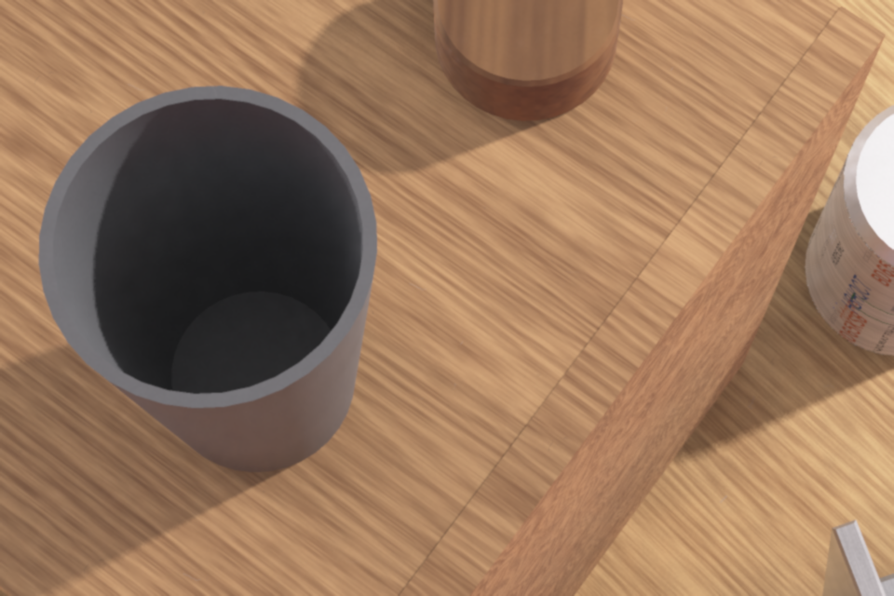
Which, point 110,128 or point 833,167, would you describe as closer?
point 110,128

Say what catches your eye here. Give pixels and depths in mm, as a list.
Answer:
- cup [216,270]: 551 mm

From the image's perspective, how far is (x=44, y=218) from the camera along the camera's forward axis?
0.463 meters

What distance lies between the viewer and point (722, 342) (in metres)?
0.748

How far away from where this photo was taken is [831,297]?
88.6 centimetres

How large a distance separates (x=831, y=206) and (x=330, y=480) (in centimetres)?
35.2

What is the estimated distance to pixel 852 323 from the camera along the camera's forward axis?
88.7 centimetres

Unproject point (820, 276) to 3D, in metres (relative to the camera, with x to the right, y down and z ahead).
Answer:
(0.151, -0.009, 0.886)

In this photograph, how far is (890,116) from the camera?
2.701 feet

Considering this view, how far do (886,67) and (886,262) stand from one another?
16.3cm

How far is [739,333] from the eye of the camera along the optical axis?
0.794 metres

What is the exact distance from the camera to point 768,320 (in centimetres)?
91.5

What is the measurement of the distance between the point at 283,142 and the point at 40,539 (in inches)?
5.37

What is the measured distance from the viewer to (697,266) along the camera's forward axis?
0.572 m

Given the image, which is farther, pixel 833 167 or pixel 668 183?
pixel 833 167

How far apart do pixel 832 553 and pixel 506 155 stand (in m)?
0.222

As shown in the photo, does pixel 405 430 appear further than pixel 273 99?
Yes

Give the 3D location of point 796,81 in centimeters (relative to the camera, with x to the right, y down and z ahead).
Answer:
(9.3, -5.8, 58.7)
